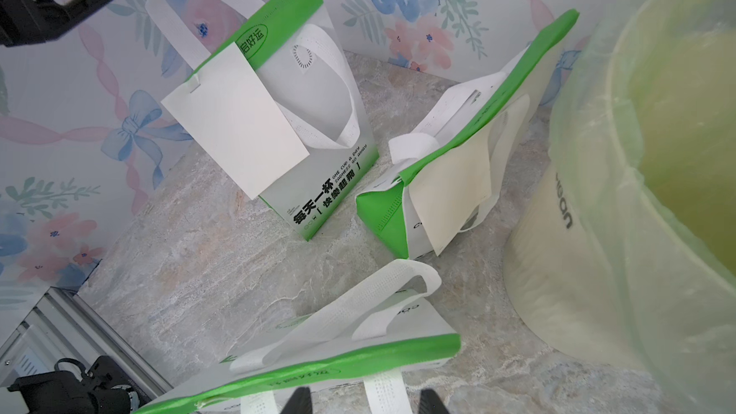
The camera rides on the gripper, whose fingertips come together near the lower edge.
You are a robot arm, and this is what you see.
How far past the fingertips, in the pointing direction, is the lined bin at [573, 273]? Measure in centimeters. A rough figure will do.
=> 13
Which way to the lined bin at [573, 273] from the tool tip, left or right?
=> right
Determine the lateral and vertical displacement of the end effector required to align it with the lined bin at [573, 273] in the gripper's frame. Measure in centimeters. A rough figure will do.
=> right: 16; down: 4
